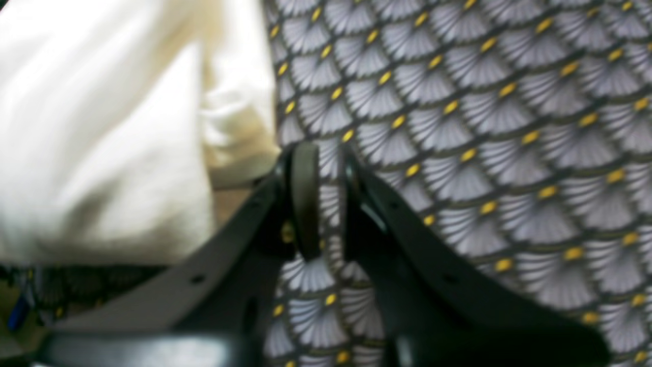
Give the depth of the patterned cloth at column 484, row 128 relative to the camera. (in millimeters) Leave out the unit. 138
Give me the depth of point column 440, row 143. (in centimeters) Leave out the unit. 14.1
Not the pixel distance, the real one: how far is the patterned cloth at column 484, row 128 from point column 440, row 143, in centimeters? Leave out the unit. 2.2
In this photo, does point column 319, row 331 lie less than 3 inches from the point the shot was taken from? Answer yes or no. No.
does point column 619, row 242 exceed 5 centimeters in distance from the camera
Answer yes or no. Yes.
